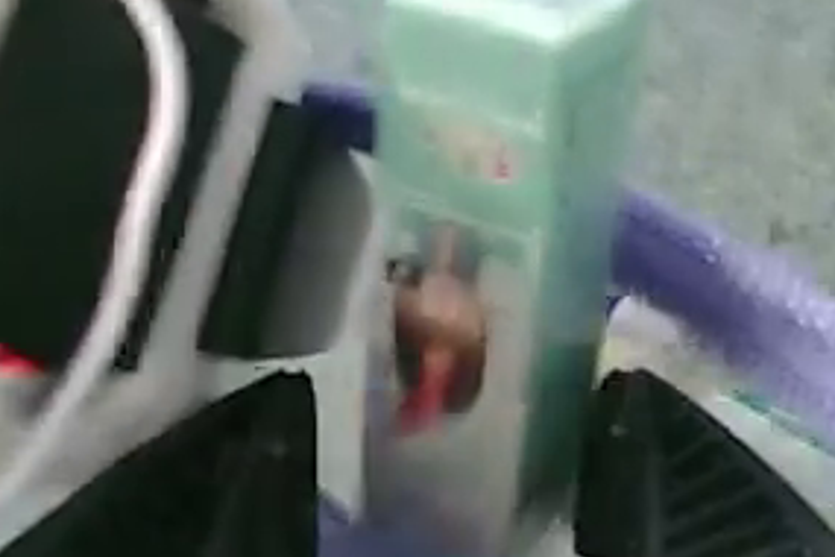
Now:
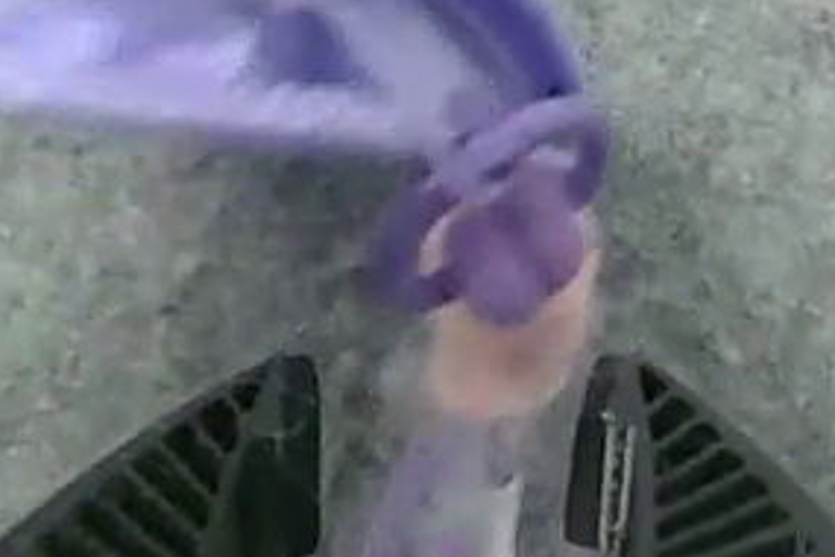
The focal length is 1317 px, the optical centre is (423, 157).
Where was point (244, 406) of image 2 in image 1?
on the gripper
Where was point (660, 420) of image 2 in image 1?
on the gripper
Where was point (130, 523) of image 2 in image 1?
on the gripper
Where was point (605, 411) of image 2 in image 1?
on the gripper
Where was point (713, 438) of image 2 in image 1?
on the gripper
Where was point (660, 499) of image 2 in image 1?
on the gripper
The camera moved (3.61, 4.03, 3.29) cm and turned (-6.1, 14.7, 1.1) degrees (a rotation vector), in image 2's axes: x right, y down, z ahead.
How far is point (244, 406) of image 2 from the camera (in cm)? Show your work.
In image 1: it moves with the camera, so can't triangulate
Depth by eye ≈ 12.5 cm
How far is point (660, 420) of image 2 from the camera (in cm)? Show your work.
In image 1: it moves with the camera, so can't triangulate
Depth by eye ≈ 12.4 cm
